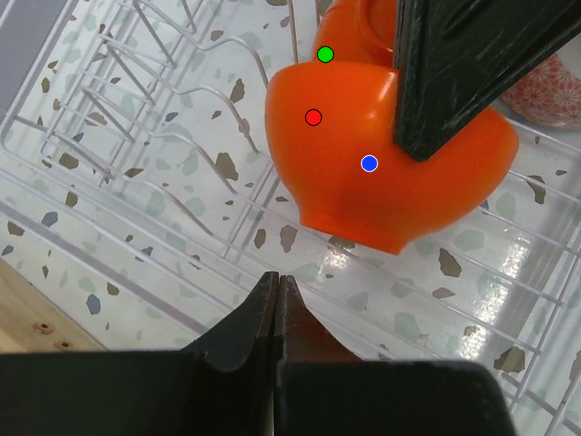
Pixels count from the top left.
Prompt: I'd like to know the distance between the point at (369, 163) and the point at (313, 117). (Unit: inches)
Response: 1.0 in

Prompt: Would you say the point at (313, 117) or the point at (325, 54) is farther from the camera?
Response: the point at (325, 54)

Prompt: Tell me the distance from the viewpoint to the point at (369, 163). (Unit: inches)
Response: 4.9 in

